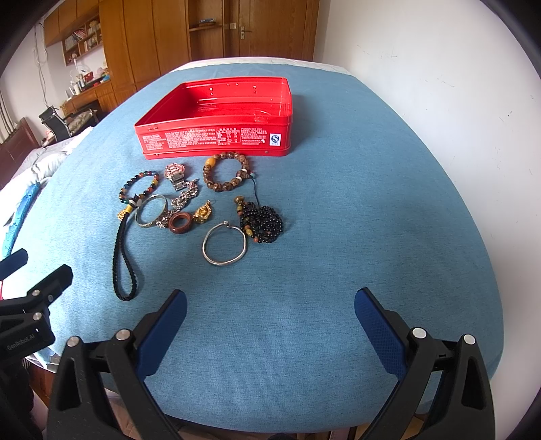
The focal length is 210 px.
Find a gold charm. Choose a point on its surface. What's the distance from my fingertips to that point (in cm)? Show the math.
Where the fingertips would meet: at (272, 288), depth ≈ 12.9 cm
Gold charm: at (203, 214), depth ≈ 22.2 cm
Ahead = object depth - fingertip depth = 22.2 - 12.9 = 9.3 cm
Right of the fingertips ≈ -7.5 cm
Down from the fingertips ≈ -5.5 cm
Total distance = √(ahead² + right² + down²) = √(9.3² + (-7.5)² + (-5.5)²) = 13.2 cm
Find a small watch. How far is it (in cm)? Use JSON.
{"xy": [174, 174], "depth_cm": 24.9}
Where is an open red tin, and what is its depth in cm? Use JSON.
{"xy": [216, 135], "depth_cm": 26.5}
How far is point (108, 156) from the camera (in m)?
0.304
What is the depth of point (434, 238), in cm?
22.2
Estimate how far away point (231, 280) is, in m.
0.184
